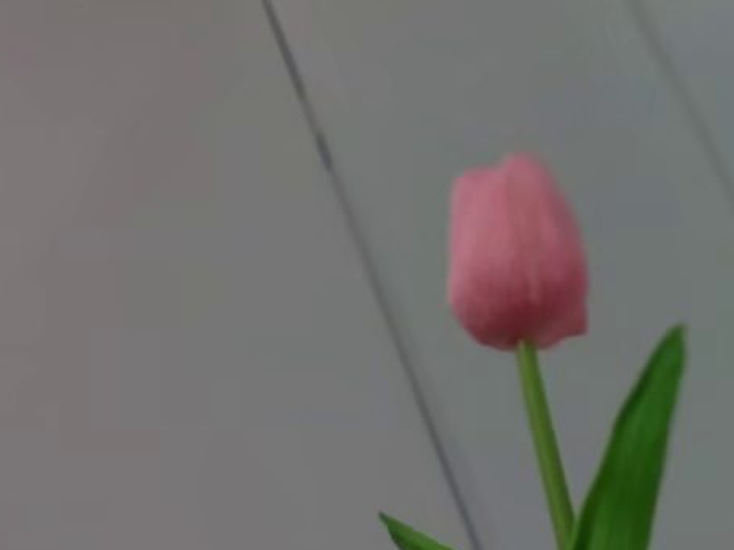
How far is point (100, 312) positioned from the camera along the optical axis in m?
0.617

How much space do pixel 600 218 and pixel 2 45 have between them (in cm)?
42.4

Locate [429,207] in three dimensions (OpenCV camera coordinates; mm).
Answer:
(41, -44, 648)

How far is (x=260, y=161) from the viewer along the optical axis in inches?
26.10

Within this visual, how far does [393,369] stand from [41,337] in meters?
0.219

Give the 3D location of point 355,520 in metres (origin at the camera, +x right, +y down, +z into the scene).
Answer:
(-0.007, 0.147, 0.582)

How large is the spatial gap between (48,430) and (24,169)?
0.178m

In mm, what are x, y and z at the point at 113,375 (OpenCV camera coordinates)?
(-157, 62, 603)

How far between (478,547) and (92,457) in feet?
0.774

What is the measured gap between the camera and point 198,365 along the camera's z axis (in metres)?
0.609

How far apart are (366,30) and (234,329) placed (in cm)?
23.7

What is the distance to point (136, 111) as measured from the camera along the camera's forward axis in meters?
0.675

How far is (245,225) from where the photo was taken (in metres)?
0.643

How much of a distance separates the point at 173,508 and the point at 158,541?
0.020m

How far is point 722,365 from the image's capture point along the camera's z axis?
580 millimetres

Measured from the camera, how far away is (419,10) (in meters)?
0.703

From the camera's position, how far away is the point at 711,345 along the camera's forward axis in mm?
585

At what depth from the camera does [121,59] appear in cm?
69.2
